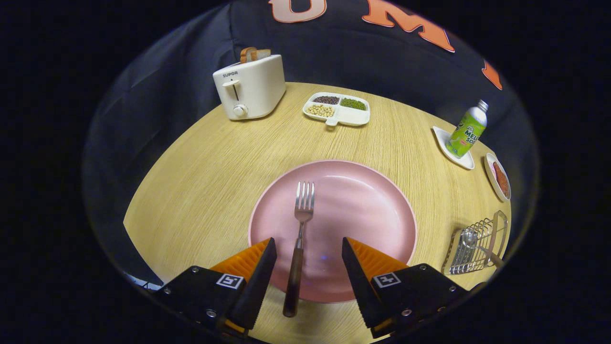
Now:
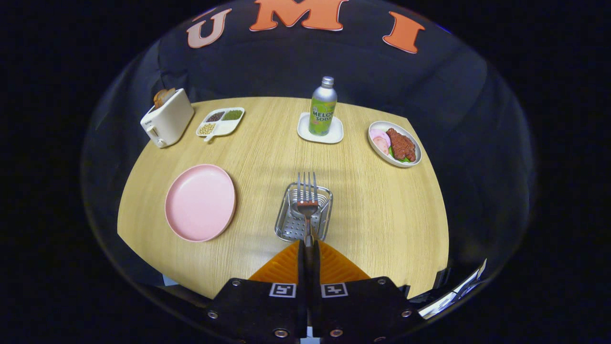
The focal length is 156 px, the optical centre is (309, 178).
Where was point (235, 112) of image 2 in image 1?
[353, 101]
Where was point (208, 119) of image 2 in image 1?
[315, 100]
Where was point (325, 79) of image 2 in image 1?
[482, 102]
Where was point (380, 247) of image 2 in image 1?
out of view
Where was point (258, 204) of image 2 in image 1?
[424, 238]
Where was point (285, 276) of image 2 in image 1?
on the gripper
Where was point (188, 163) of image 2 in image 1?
[293, 152]
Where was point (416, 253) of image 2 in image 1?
out of view
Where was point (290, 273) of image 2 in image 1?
on the gripper
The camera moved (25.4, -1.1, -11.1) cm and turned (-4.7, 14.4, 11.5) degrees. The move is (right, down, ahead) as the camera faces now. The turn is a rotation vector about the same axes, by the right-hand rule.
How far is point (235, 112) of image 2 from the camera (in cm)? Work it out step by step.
Same point in image 1: (353, 101)
Lens distortion: too large to triangulate
Estimated depth ≈ 48.5 cm
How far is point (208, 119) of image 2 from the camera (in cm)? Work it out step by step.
Same point in image 1: (315, 100)
Lens distortion: too large to triangulate
Estimated depth ≈ 45.7 cm
